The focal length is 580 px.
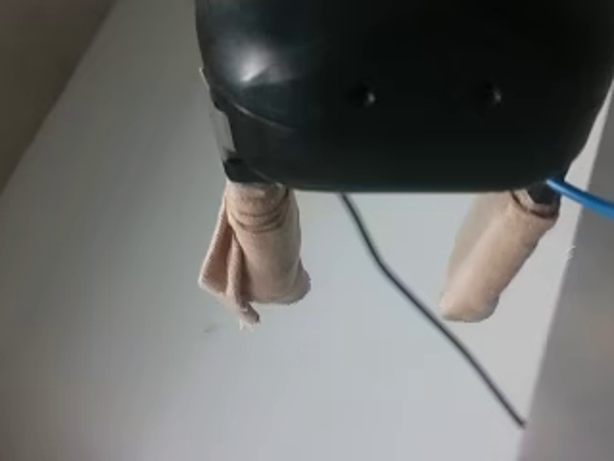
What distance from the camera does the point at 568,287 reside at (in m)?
0.30

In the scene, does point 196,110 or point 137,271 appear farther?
point 196,110

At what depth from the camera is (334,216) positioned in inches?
52.90

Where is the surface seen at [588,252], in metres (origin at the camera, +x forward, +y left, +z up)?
(0.309, -0.153, -0.012)

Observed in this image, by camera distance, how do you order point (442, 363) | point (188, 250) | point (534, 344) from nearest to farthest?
point (534, 344), point (442, 363), point (188, 250)

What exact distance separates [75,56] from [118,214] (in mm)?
917

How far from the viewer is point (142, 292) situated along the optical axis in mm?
1553

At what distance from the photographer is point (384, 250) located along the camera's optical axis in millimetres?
1230

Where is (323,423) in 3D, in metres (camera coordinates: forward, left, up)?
(1.134, -0.032, -0.378)

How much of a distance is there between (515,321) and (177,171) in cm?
107.3

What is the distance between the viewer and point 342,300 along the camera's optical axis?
1.23m

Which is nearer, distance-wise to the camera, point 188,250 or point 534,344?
point 534,344

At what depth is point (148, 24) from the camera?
2.23 m

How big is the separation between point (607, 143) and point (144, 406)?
1.26 m

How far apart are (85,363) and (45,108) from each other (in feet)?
3.88

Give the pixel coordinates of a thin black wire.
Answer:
(425, 312)

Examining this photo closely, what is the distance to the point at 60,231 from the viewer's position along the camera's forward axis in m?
1.88

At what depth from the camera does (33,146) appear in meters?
2.23
